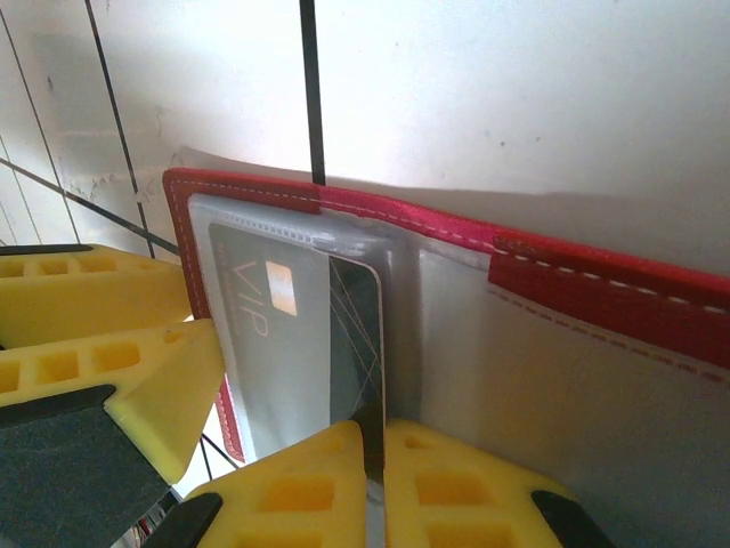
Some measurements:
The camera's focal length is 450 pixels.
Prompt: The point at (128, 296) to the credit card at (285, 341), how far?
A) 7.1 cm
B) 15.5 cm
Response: A

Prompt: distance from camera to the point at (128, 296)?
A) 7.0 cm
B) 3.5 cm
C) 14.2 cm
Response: C

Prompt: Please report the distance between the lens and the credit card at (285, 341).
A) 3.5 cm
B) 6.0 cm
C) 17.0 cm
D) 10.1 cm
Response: D

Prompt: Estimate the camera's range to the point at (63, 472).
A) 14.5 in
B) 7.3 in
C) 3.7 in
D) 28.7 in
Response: C

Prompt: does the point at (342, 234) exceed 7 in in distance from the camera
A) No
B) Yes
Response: A

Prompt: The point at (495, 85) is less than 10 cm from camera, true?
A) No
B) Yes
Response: B

